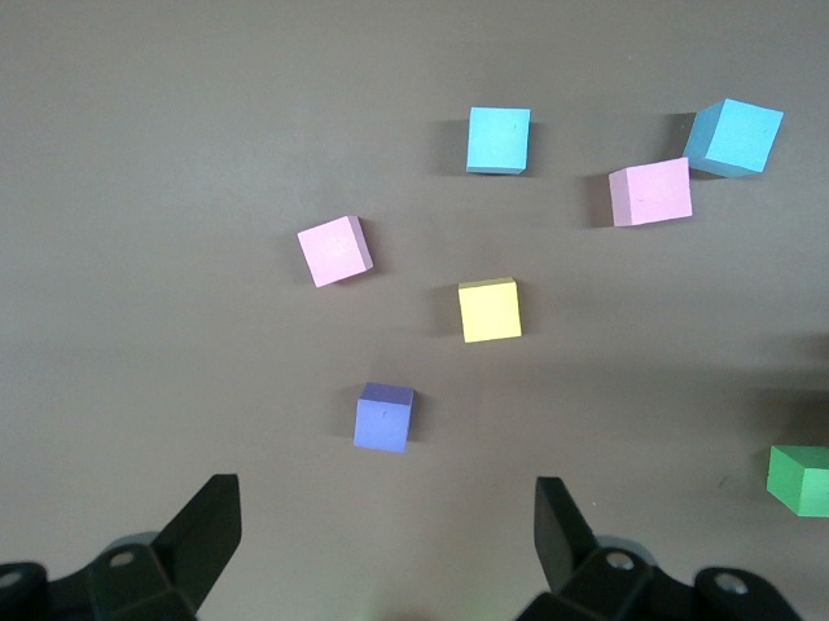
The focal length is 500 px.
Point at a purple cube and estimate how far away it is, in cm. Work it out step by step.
Location: (384, 406)
Edge pixels: (378, 449), (388, 384)
Size in the image = √((388 − 378)² + (449 − 384)²) = 66 px
Real size ≈ 8.1 cm
Depth = focal length × real size / size in the image = 500 × 8.1 / 66 = 61.4 cm
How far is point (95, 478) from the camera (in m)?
0.684
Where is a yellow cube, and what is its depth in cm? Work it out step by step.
Location: (490, 316)
Edge pixels: (486, 281), (493, 338)
Size in the image = √((493 − 486)² + (338 − 281)²) = 57 px
Real size ≈ 6.3 cm
Depth = focal length × real size / size in the image = 500 × 6.3 / 57 = 55.3 cm
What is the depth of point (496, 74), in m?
0.561
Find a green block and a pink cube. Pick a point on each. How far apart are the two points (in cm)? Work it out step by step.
Green block: at (798, 468), depth ≈ 56.7 cm
Pink cube: at (334, 249), depth ≈ 55.0 cm
Gap in the image plane ≈ 58.0 cm
Depth gap = 56.7 − 55.0 = 1.7 cm
Distance = √(gap in the image plane² + depth gap²) = √(58.0² + 1.7²) = 58.0 cm
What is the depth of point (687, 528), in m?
0.642
